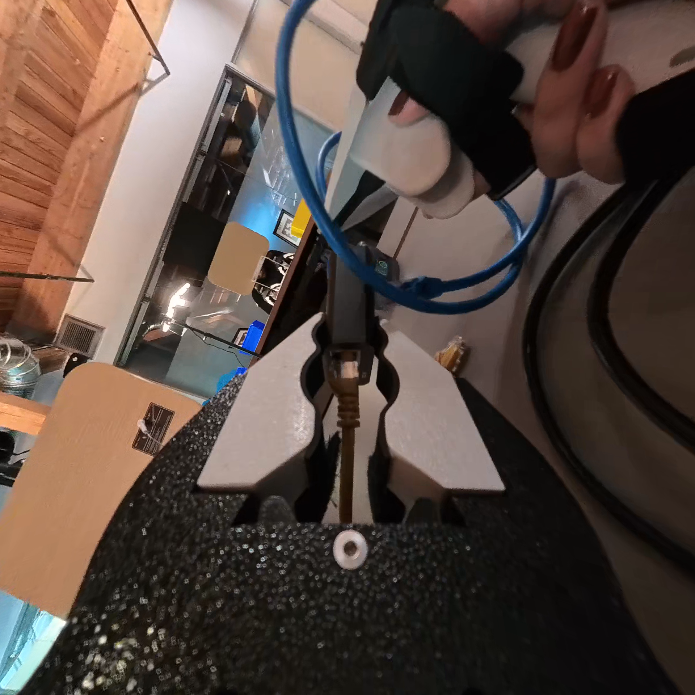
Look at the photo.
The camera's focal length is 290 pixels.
estimated depth of the black switch at [348, 300] (cm):
12
d(the surface at [60, 114], the black switch at [348, 300]) (cm):
443
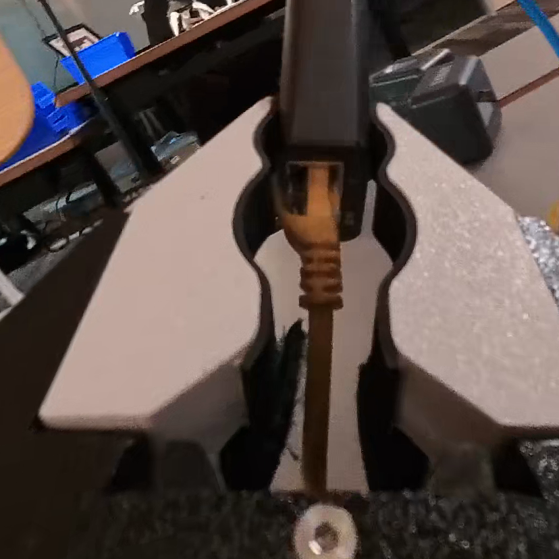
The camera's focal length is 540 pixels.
estimated depth of the small black switch at [323, 67] (cm):
12
d(the small black switch at [323, 67], the surface at [294, 311]) (cm):
23
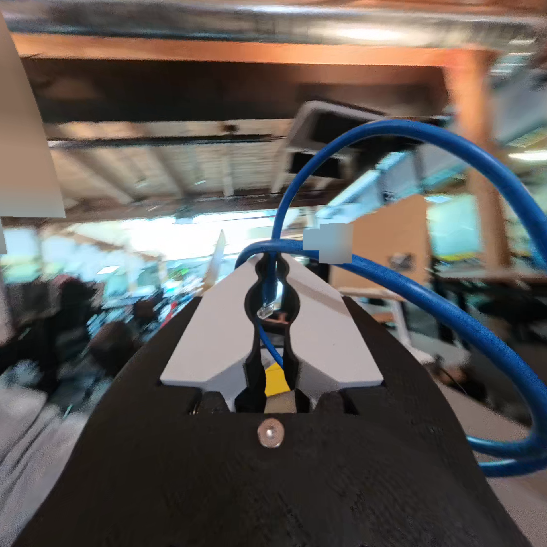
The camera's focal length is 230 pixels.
estimated depth of the surface at [424, 140] (cm):
9
d(the surface at [110, 372], the surface at [186, 75]) (cm):
267
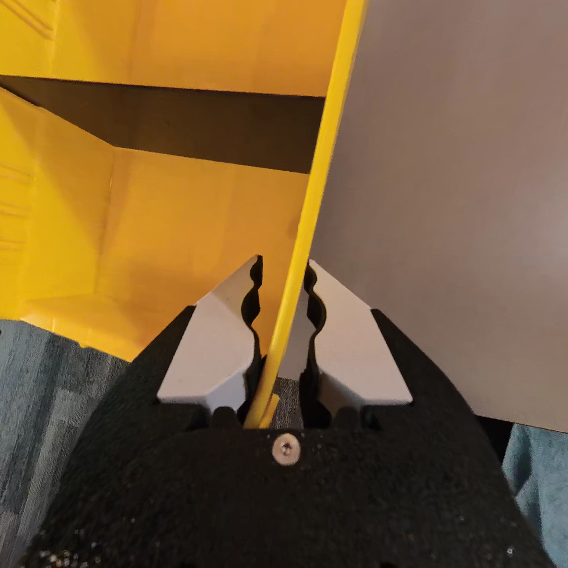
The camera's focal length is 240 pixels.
estimated depth of the grey tabletop at [445, 215] (cm):
20
d(the grey tabletop at [445, 215], the black divider at [184, 129]) (cm):
21
